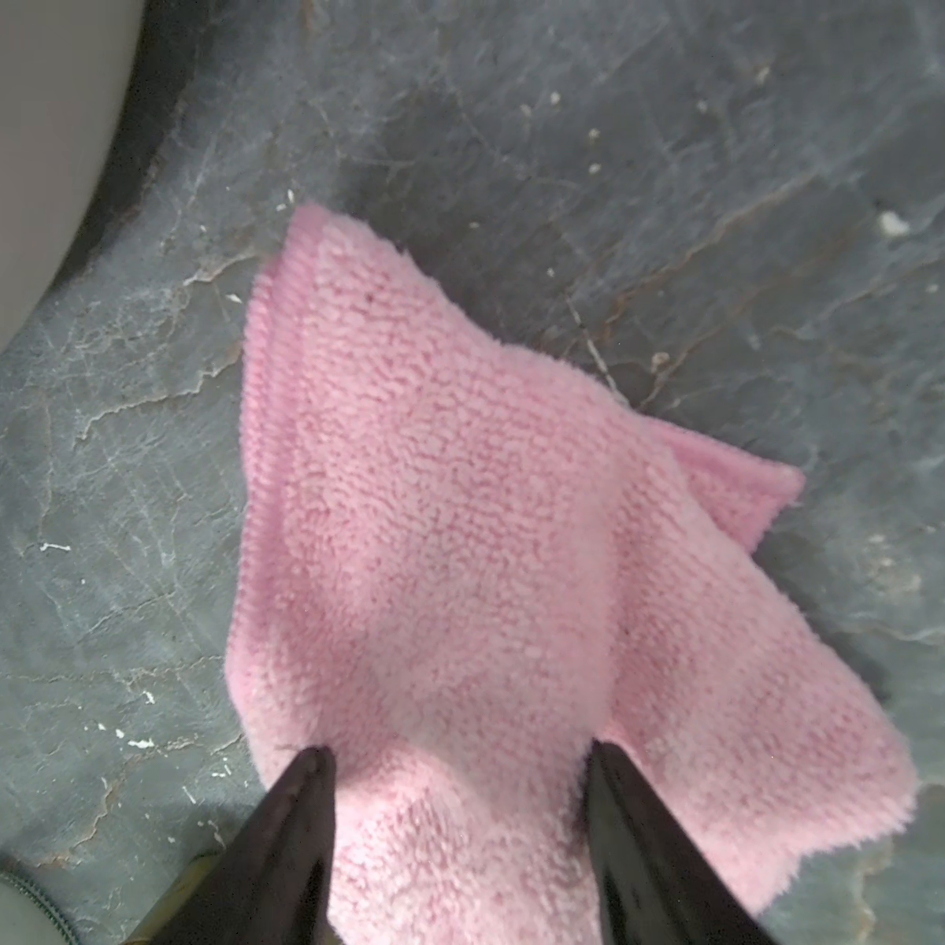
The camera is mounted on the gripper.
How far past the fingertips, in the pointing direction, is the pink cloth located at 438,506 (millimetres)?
About 24 mm, forward only.
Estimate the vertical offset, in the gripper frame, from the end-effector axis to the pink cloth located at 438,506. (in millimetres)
38 mm up in the wrist view.
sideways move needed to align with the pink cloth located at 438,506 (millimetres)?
For the pink cloth located at 438,506: 5 mm left.
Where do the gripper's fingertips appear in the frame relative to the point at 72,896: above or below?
The gripper's fingertips appear above the point at 72,896 in the frame.
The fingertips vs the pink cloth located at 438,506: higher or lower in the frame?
In the frame, the fingertips appear lower than the pink cloth located at 438,506.
